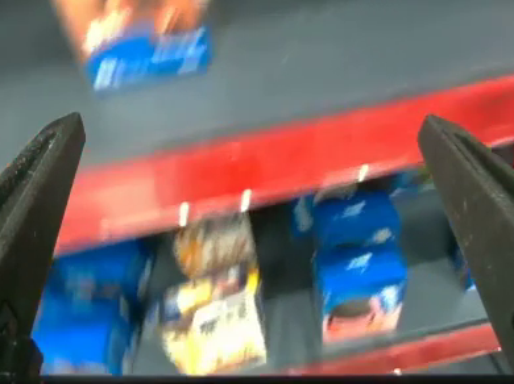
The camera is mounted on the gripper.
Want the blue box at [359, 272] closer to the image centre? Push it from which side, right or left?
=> right
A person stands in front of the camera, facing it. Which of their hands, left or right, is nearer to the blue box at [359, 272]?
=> left
